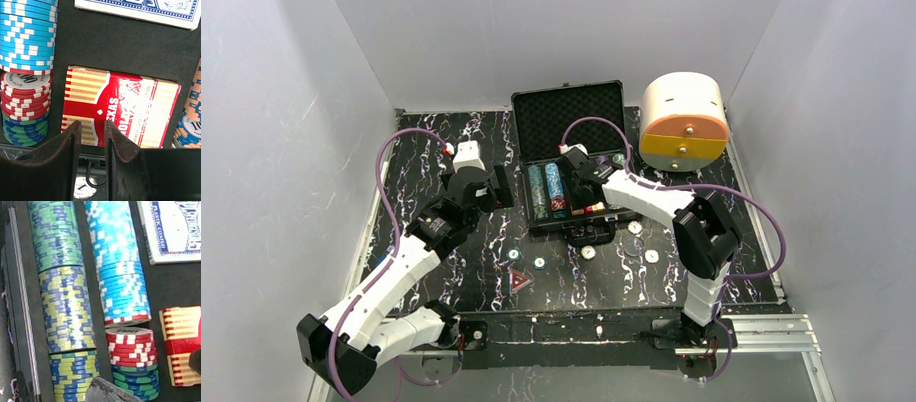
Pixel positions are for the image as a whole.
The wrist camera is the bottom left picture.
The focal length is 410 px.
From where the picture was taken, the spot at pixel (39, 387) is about 0.310 m away.
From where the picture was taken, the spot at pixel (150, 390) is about 0.341 m away.
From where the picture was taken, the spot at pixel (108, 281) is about 0.351 m away.
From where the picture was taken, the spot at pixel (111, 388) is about 0.131 m away.
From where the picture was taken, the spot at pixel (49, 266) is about 0.329 m away.
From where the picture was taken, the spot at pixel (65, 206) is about 0.343 m away.
